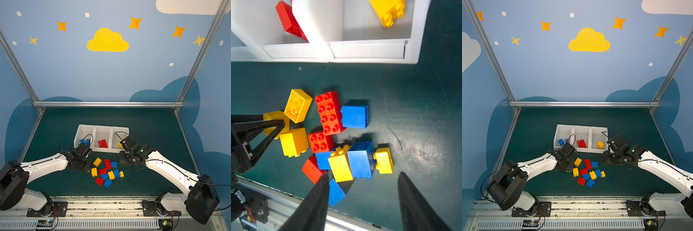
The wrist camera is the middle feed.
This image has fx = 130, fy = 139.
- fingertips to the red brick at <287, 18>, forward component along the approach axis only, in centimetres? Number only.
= 17.0
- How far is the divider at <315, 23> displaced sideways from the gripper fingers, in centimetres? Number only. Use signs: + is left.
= 4.9
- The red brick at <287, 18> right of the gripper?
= Nope.
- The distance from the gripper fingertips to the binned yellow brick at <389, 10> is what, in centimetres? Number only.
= 16.9
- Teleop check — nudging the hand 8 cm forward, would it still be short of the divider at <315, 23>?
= Yep.
